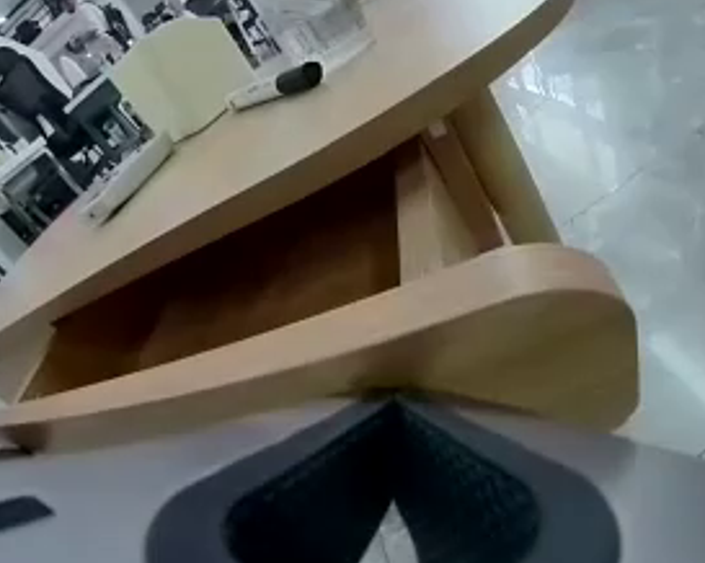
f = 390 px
In this image, point (83, 158) is behind point (339, 174) by roughly 232 cm.
From point (339, 174) to point (63, 182) it is 296 cm.
Of point (63, 182) and point (287, 112), the one farther from the camera is point (63, 182).
From the viewpoint of this photo, point (58, 153) is 222 cm away.
In this image, the depth of point (65, 267) is roughly 28 cm.
The 3D distance between point (287, 112) and point (202, 125) comes to 19 cm.
The estimated distance from point (58, 153) to point (83, 158) is 25 cm.
From the lens, point (202, 125) is about 36 cm away.
